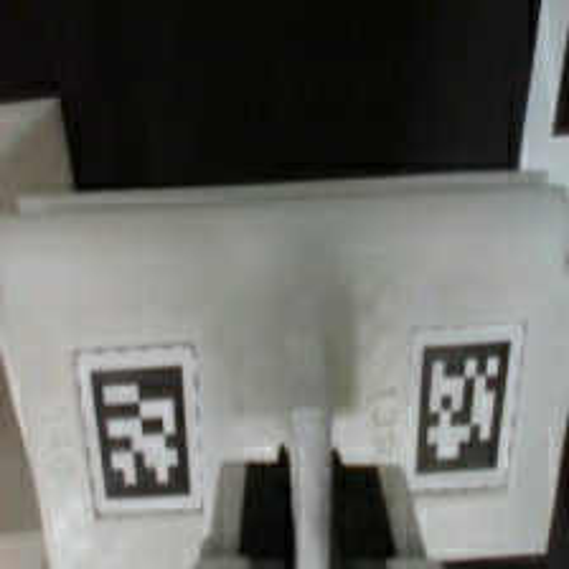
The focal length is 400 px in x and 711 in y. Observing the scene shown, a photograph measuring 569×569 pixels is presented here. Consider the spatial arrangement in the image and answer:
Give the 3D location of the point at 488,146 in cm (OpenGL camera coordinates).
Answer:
(7.2, 2.7, -14.6)

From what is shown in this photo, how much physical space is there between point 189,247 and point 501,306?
3.45 inches

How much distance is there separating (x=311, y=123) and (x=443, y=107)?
0.152 ft

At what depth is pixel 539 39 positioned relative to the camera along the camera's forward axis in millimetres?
137

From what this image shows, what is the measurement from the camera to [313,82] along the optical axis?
0.136m

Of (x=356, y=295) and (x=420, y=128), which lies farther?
(x=420, y=128)

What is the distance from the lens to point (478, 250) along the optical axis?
0.361ft

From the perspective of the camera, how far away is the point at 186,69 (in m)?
0.132

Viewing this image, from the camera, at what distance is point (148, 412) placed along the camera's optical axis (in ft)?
0.386

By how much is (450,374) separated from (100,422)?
0.338 ft

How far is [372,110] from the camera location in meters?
0.139

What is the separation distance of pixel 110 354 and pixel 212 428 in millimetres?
31

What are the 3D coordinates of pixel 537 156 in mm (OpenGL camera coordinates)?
(91, 26, -148)

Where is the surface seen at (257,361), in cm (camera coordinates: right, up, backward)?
(-0.9, -1.3, -11.5)

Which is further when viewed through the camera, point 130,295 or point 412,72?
point 412,72

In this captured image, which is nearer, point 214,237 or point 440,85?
point 214,237

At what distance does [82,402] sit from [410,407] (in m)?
0.096

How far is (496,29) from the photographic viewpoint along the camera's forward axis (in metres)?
0.135

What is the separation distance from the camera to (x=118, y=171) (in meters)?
0.139

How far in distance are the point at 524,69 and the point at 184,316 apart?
0.404ft

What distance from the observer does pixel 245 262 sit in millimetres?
109
